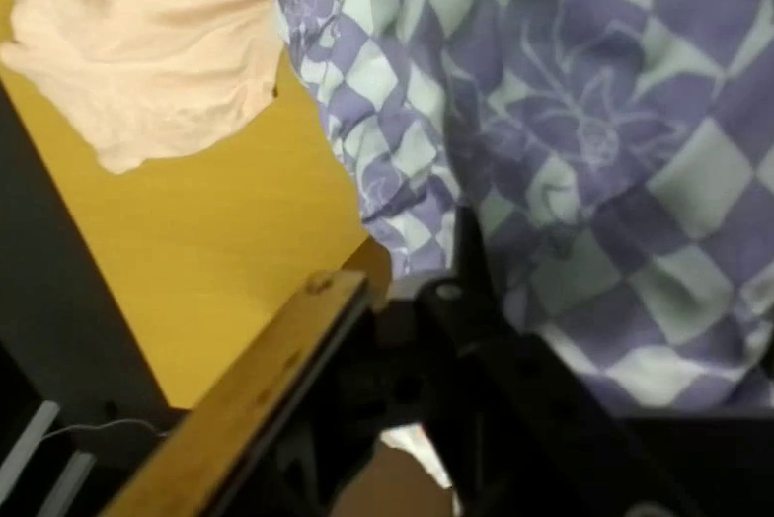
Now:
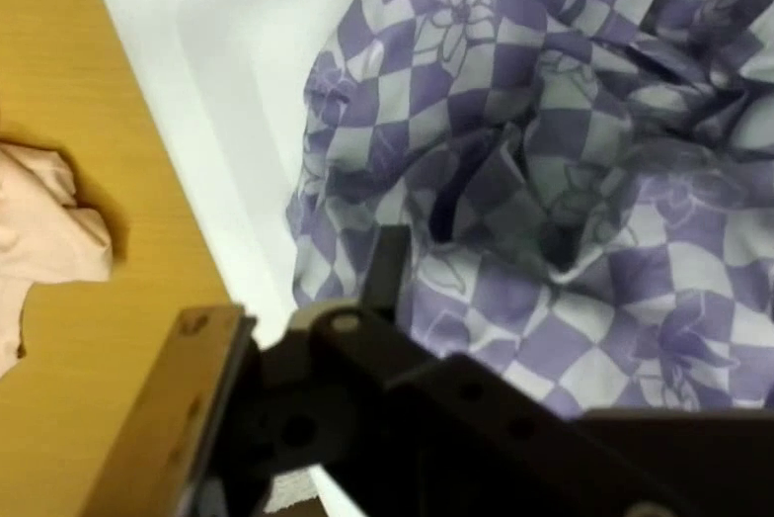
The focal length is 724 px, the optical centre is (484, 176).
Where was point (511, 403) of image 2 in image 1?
on the gripper
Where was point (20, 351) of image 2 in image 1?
[274, 91]
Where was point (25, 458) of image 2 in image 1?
[256, 200]
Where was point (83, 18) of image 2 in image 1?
out of view
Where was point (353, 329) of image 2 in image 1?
on the gripper
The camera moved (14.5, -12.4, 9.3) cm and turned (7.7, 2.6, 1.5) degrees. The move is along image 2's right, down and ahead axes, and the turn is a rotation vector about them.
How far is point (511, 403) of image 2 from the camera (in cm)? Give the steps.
Same point in image 1: it moves with the camera, so can't triangulate
Estimated depth ≈ 8.7 cm
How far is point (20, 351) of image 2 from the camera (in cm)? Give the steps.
Same point in image 1: (274, 91)
Lens distortion: small
With the camera's turn undone = (274, 91) rotated by (-7.7, -2.6, -1.5) degrees = (238, 194)
Parallax in x = 238 − 20 = 218 px
Pixels from centre = 238 − 484 = -246 px
Depth = (focal length × move right − pixels from centre × move ahead) ÷ parallax = (724 × 14.5 − (-246) × 9.3) ÷ 218 = (10498 − (-2287.8)) ÷ 218 = 12785.8 ÷ 218 = 58.7 cm
